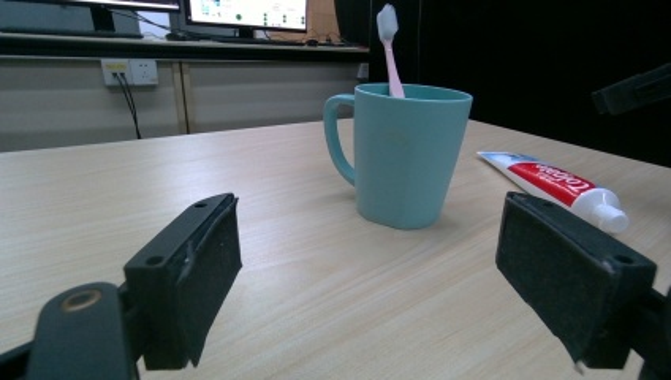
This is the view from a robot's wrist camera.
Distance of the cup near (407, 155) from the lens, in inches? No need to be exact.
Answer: The depth is 9 inches.
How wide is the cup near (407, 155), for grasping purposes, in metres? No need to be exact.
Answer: 0.11 metres
